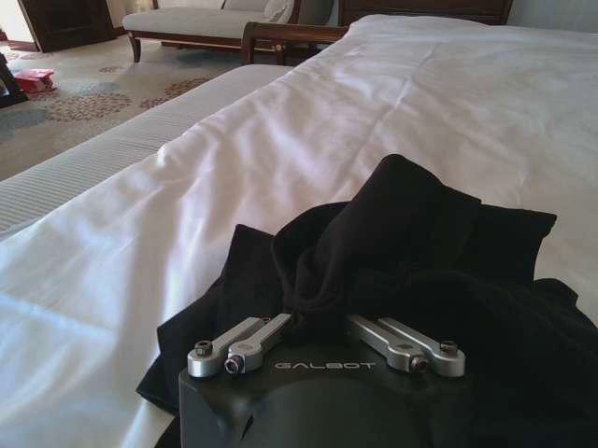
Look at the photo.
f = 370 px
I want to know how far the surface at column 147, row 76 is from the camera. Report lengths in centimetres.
About 301.4 cm.

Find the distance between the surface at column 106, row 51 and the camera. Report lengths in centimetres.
Somewhere near 376.7 cm.

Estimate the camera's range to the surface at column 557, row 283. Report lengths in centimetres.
Maybe 26.0 cm.

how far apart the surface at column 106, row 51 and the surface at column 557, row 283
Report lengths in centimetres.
Approximately 451.1 cm.

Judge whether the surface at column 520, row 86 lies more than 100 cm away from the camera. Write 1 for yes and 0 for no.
0

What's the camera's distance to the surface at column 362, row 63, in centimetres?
It's about 82.8 cm away.

